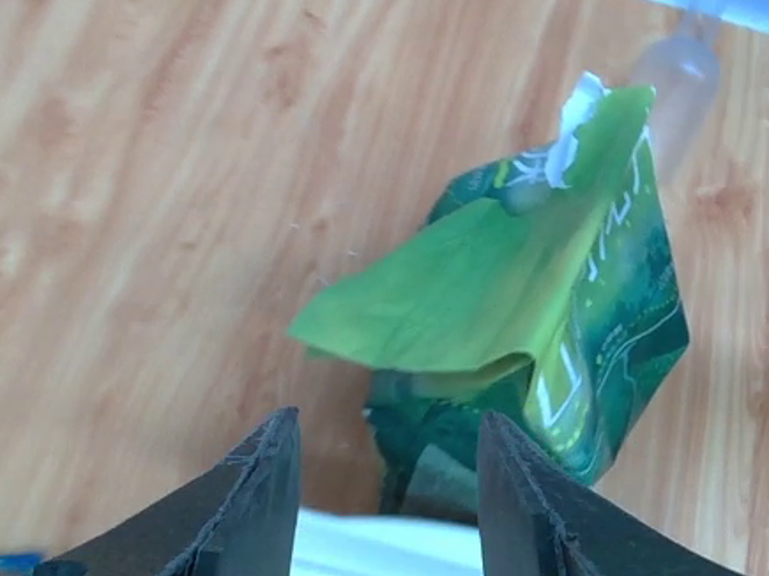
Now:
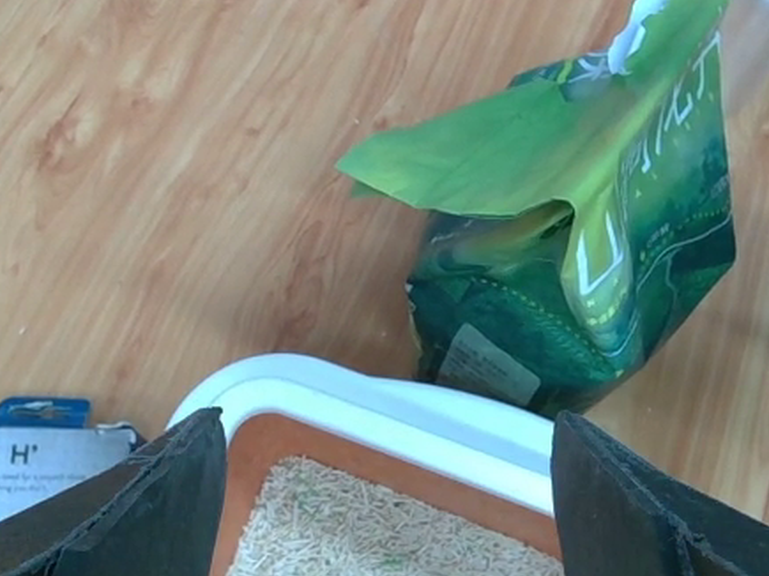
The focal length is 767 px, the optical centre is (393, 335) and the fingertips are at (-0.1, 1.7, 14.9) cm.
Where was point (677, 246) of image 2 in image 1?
[632, 341]
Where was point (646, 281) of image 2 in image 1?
[605, 384]
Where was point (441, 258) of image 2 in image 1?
[399, 388]
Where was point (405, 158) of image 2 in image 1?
[357, 312]
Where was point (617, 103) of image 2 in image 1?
[561, 220]
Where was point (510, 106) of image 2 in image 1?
[454, 235]
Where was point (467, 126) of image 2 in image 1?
[415, 264]
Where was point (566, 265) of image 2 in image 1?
[528, 403]
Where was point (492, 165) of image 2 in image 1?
[444, 305]
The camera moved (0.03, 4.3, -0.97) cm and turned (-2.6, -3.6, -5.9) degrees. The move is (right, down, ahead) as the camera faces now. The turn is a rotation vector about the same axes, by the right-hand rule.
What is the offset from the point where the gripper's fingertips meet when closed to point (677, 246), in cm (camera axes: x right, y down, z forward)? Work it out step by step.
In image 1: (632, 341)
Lens distortion: small
Corrected for the turn = (632, 341) rotated by (2.6, 3.6, 5.9) degrees = (686, 334)
Parallax in y = 334 − 246 = 88 px
Pixels from centre = 334 − 335 = -1 px
Depth = (focal length × move down − pixels from centre × move ahead) / parallax = (767 × 4.3 − (-1) × (-0.97)) / 88 = (3298.1 − 0.97) / 88 = 3297.13 / 88 = 37.5 cm
Right of the camera = (x − centre x) × depth / focal length = (677 − 393) × 37.5 / 767 = 13.9 cm
Down from the camera = (y − centre y) × depth / focal length = (246 − 335) × 37.5 / 767 = -4.4 cm
Offset = (right, down, depth) − fingertips = (13.9, -4.4, 37.5) − (-0.1, 1.7, 14.9) = (14.0, -6.1, 22.6) cm
Would closing now pinch that exact spot? no
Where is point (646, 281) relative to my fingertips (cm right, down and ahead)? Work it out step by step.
In image 1: (605, 384)
Lens distortion: small
Corrected for the turn = (605, 384) rotated by (2.6, 3.6, 5.9) degrees = (653, 374)
Parallax in y = 374 − 281 = 93 px
Pixels from centre = 374 − 335 = 39 px
Depth = (focal length × move down − pixels from centre × move ahead) / parallax = (767 × 4.3 − 39 × (-0.97)) / 93 = (3298.1 − (-37.83)) / 93 = 3335.93 / 93 = 35.9 cm
Right of the camera = (x − centre x) × depth / focal length = (646 − 393) × 35.9 / 767 = 11.8 cm
Down from the camera = (y − centre y) × depth / focal length = (281 − 335) × 35.9 / 767 = -2.5 cm
Offset = (right, down, depth) − fingertips = (11.8, -2.5, 35.9) − (-0.1, 1.7, 14.9) = (11.9, -4.2, 21.0) cm
Would closing now pinch that exact spot? no
